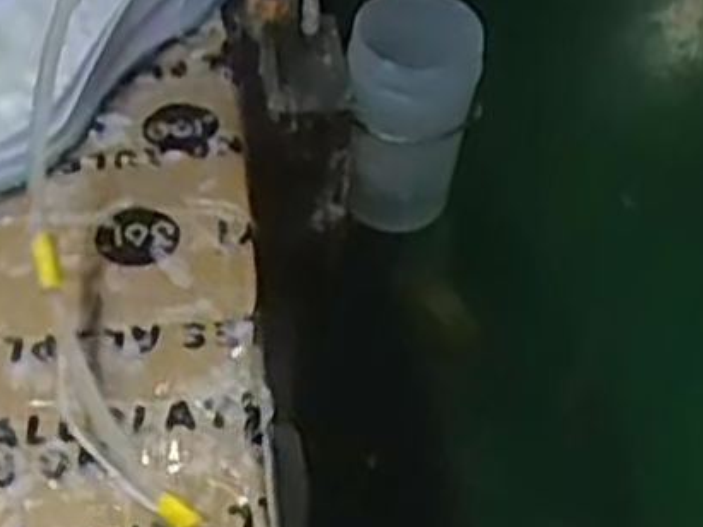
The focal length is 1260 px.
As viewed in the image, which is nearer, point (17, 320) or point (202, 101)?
point (17, 320)

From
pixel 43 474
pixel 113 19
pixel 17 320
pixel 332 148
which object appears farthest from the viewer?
pixel 332 148

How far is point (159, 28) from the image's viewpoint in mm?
569

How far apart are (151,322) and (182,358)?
23 mm

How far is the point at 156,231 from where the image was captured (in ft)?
1.696

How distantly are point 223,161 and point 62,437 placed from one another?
15.9cm

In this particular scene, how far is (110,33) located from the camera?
0.538 metres

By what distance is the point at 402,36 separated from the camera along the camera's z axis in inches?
27.37

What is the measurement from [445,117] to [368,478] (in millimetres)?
831

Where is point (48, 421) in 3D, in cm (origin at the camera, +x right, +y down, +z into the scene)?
(-10.7, 5.6, 44.0)

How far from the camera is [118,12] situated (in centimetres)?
53.5

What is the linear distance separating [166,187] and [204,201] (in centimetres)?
1.8

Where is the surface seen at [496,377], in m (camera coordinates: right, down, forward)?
(0.182, 0.143, 1.594)

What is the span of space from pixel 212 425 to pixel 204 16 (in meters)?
0.237

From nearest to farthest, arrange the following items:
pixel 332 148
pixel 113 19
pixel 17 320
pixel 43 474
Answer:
pixel 43 474 < pixel 17 320 < pixel 113 19 < pixel 332 148

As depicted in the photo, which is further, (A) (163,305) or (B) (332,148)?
(B) (332,148)

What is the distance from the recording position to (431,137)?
2.398ft

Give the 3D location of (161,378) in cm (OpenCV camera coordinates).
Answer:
(-7.0, 4.2, 46.0)

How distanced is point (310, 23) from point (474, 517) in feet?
3.203

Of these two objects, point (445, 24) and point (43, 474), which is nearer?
point (43, 474)

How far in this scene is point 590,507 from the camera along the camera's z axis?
5.684 ft

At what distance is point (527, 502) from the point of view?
161.4 cm

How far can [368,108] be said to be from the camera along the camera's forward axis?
720 mm
